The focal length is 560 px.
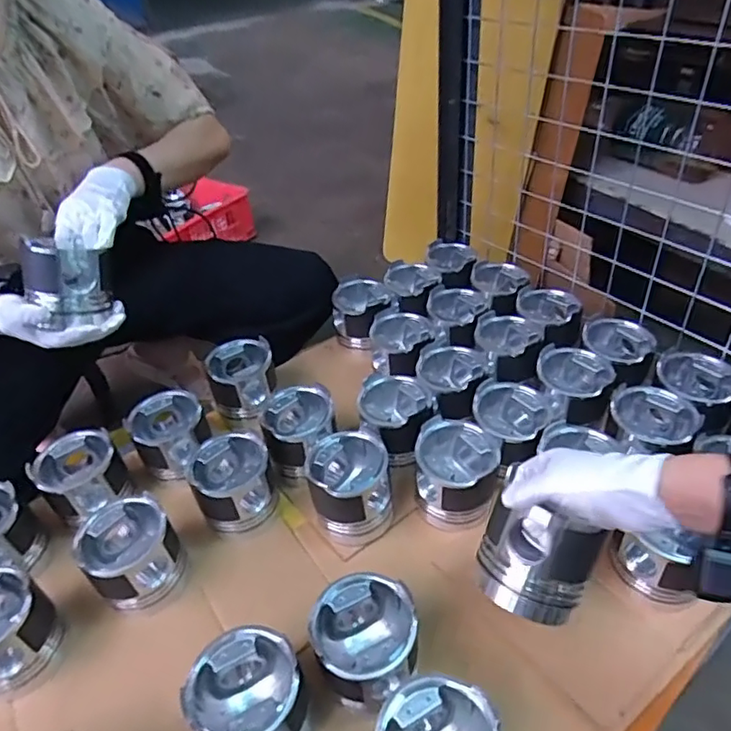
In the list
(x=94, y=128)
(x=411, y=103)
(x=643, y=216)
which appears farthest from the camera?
(x=411, y=103)

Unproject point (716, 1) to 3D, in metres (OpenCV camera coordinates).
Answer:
(0.553, -0.575, 0.887)

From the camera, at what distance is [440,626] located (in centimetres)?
59.3

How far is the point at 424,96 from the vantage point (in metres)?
1.218

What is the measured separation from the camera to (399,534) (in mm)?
690

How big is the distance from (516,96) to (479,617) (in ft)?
2.419

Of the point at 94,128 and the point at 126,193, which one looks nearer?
the point at 126,193

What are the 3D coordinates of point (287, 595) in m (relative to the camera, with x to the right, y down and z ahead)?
(-0.090, 0.264, 0.645)

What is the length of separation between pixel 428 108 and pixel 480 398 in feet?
2.605

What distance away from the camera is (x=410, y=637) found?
50.5 centimetres

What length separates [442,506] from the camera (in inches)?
26.11

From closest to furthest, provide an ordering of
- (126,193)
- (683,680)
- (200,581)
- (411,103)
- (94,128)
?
(683,680)
(200,581)
(126,193)
(94,128)
(411,103)

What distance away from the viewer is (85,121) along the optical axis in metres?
0.781

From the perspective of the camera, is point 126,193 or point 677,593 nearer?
point 677,593

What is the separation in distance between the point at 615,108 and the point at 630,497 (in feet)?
2.612

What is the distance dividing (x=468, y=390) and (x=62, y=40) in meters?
0.704

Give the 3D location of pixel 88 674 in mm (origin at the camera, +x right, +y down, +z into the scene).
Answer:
(-293, 326, 593)

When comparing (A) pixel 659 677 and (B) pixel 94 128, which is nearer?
(A) pixel 659 677

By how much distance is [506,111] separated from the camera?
912 mm

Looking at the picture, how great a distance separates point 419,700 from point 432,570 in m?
0.188

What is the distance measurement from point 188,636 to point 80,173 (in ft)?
2.093

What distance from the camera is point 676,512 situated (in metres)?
0.406

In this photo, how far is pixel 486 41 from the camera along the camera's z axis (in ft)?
2.699
